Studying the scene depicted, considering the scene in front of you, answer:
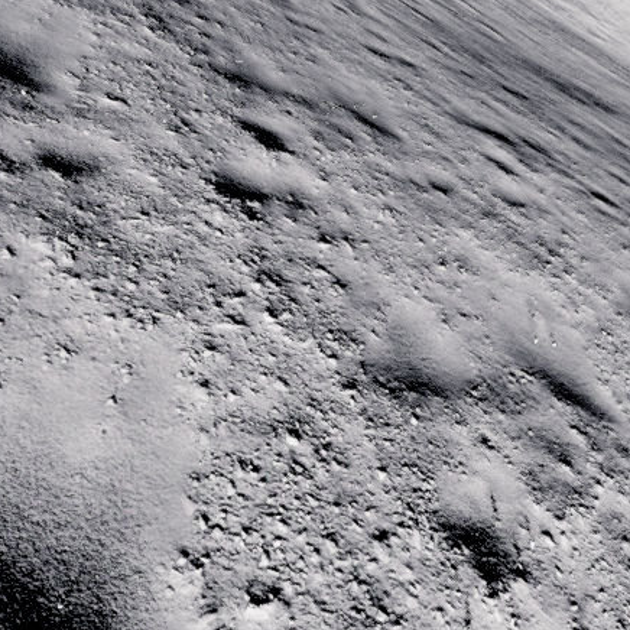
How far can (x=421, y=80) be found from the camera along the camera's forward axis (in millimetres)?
8142

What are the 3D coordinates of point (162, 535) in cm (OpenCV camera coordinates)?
(-74, 106, 241)

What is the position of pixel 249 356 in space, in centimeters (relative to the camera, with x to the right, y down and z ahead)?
(-43, 26, 315)

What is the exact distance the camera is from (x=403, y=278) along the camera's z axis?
4.27m

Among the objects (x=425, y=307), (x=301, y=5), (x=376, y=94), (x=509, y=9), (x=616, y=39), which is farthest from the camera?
(x=616, y=39)

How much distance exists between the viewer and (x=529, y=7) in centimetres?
2515

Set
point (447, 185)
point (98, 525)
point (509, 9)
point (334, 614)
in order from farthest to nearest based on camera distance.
point (509, 9) → point (447, 185) → point (334, 614) → point (98, 525)

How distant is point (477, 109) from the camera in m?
8.38

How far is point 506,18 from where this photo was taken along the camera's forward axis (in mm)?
18332

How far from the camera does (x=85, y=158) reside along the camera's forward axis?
363 centimetres

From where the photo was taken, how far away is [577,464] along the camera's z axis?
3.77 m

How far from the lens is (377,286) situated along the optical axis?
405 centimetres

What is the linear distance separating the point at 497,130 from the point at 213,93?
5515 millimetres

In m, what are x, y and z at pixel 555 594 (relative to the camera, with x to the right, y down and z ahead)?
(1.55, 1.78, 3.04)

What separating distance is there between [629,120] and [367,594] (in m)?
17.4

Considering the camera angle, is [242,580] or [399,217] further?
[399,217]

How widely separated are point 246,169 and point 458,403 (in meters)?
2.82

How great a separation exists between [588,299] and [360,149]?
10.8ft

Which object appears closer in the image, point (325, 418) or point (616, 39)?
point (325, 418)

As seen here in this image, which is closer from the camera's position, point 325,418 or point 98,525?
point 98,525

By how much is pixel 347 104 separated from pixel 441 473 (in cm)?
495

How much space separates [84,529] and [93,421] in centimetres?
52

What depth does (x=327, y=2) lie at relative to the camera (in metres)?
8.99
